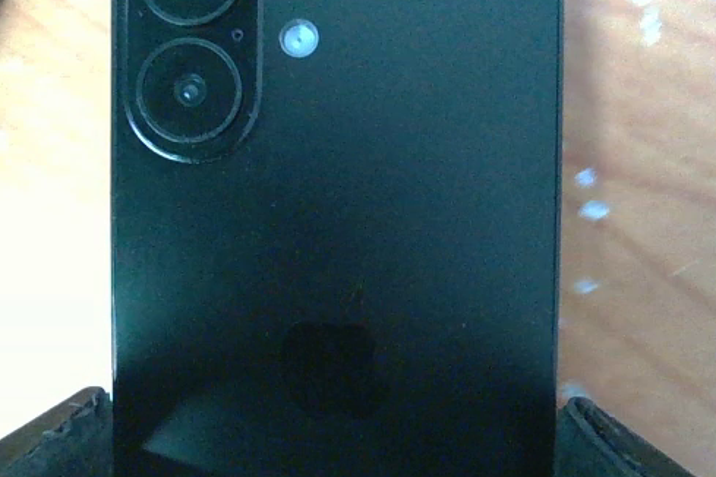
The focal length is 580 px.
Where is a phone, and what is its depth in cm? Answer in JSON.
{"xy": [338, 66], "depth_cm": 8.7}
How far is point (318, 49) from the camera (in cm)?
8.7
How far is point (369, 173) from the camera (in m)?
0.09
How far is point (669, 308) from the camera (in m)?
0.09
